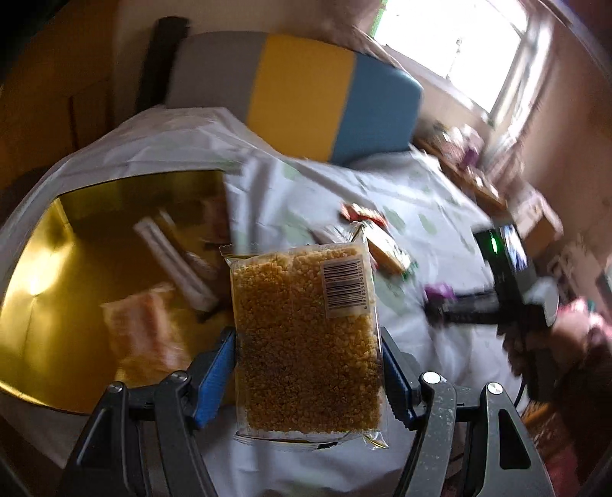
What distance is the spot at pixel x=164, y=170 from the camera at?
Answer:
The spot at pixel x=164, y=170 has a depth from the camera of 32.9 centimetres.
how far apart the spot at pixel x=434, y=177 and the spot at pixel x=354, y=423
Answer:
A straight line from the spot at pixel x=434, y=177 to the spot at pixel x=354, y=423 would be 95.9 centimetres long.
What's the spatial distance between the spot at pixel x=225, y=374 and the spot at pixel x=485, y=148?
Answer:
The real-world distance between the spot at pixel x=225, y=374 and the spot at pixel x=485, y=148 is approximately 204.7 centimetres.
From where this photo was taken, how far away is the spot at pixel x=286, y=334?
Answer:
From where the picture was taken, the spot at pixel x=286, y=334 is about 10.3 centimetres away.
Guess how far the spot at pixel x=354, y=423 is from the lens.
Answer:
The distance from the camera to the spot at pixel x=354, y=423 is 8.6 centimetres.
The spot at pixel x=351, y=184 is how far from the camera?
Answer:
The camera is separated from the spot at pixel x=351, y=184 by 44.1 centimetres.
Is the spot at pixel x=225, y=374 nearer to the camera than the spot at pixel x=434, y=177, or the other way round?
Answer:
Comparing the spot at pixel x=434, y=177 with the spot at pixel x=225, y=374, the nearer to the camera is the spot at pixel x=225, y=374.
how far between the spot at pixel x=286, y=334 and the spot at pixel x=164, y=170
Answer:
Measured point to point, the spot at pixel x=286, y=334 and the spot at pixel x=164, y=170 are 37.8 centimetres apart.
